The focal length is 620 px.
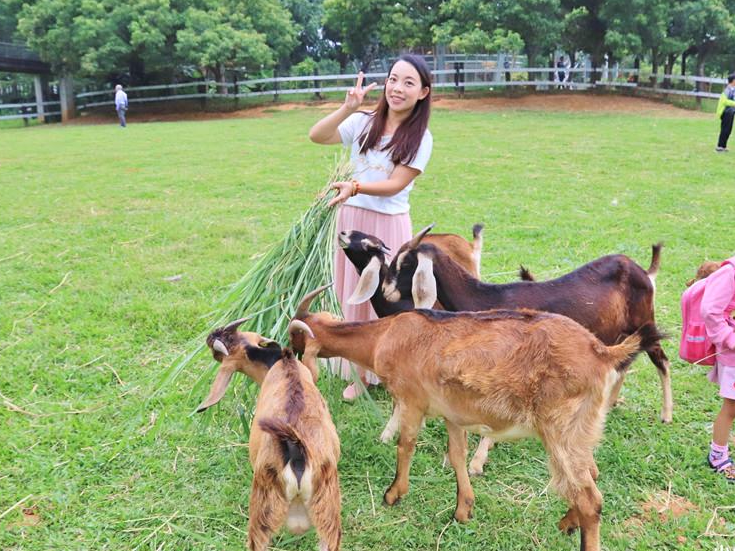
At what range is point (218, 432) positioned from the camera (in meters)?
3.74

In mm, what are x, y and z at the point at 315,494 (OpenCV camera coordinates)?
(-199, 850, 2444)

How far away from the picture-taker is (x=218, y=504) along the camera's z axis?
3154 millimetres

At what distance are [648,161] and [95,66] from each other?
2165 centimetres

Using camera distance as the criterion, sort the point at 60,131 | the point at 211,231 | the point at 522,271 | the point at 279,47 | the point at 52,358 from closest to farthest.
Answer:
the point at 522,271
the point at 52,358
the point at 211,231
the point at 60,131
the point at 279,47

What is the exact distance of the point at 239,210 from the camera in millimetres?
8817

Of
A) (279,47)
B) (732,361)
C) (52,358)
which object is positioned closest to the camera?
(732,361)

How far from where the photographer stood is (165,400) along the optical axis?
160 inches

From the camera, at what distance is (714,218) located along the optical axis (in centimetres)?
757

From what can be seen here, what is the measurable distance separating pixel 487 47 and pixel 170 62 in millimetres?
13255

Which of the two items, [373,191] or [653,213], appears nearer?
[373,191]

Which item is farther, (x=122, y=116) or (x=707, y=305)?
(x=122, y=116)

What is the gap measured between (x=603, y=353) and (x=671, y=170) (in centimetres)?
956

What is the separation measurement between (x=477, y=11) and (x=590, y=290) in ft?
71.5

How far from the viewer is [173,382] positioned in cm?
384

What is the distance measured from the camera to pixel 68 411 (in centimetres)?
401

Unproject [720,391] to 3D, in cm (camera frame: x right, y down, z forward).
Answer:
(181, 60, 309)

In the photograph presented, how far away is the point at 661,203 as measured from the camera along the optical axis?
839cm

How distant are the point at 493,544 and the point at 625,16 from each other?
76.2 ft

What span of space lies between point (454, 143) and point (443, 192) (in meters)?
5.95

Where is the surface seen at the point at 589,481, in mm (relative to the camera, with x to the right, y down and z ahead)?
(938, 869, 2584)

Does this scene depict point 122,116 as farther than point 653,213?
Yes

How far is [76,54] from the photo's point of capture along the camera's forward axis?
25567mm
